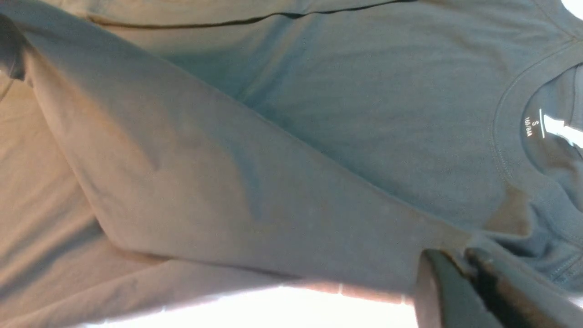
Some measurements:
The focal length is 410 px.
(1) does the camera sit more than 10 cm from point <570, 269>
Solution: yes
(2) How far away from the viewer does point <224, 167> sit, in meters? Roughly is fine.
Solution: about 0.34 m
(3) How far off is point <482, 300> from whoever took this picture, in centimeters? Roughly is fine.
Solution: about 9 cm
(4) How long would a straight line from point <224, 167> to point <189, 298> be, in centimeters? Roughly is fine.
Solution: about 11 cm
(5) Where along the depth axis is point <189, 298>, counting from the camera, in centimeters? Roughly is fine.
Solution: about 32 cm
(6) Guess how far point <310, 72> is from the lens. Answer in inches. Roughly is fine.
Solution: about 17 in
